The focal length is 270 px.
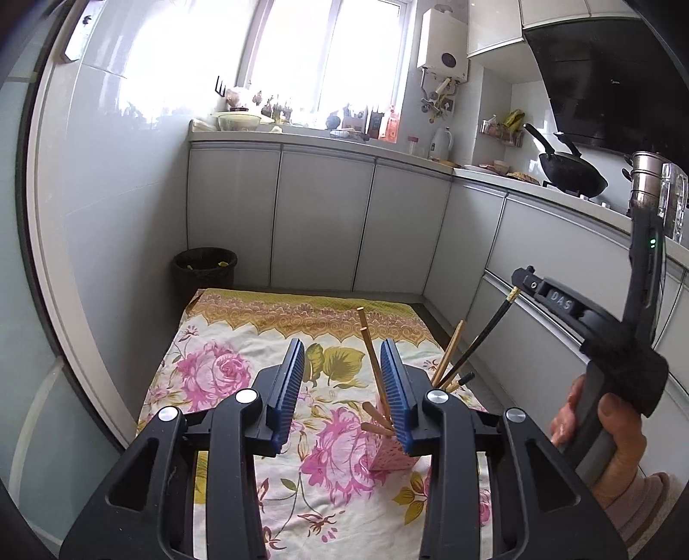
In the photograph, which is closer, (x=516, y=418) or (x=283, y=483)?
(x=516, y=418)

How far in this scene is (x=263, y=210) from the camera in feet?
3.457

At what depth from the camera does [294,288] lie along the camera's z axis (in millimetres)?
1249

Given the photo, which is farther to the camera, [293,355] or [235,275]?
[235,275]

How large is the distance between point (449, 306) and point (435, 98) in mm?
1347

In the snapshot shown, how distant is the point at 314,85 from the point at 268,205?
1.018 m

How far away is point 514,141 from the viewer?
121.4 cm

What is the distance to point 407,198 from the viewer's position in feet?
3.825

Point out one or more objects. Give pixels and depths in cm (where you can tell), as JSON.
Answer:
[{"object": "flowered cloth", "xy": [224, 370], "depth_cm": 43.5}, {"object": "black bin", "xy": [205, 269]}]

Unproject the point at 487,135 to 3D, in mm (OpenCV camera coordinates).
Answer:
(877, -904, 1286)

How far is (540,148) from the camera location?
108.1 cm

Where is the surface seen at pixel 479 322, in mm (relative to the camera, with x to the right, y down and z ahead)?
(546, 162, 973)

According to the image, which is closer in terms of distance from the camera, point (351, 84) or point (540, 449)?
point (540, 449)

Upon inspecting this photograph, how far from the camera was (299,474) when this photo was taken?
0.291 m

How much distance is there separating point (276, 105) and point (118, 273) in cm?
135.8

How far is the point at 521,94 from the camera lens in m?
1.110

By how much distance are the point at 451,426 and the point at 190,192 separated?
3.913 feet

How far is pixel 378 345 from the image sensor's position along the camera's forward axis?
59.1 cm
